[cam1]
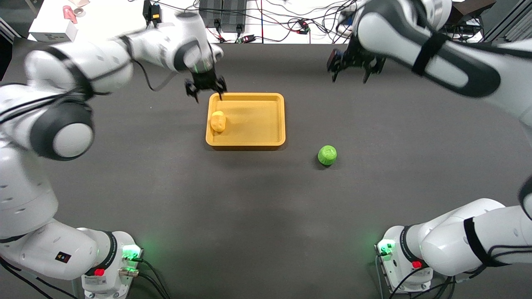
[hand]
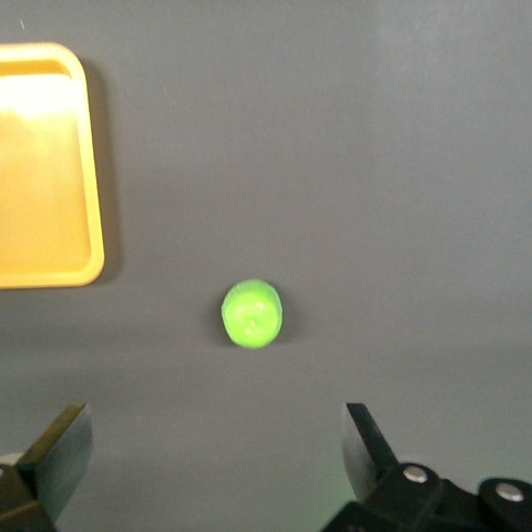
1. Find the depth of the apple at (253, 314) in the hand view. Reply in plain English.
47.5 cm.
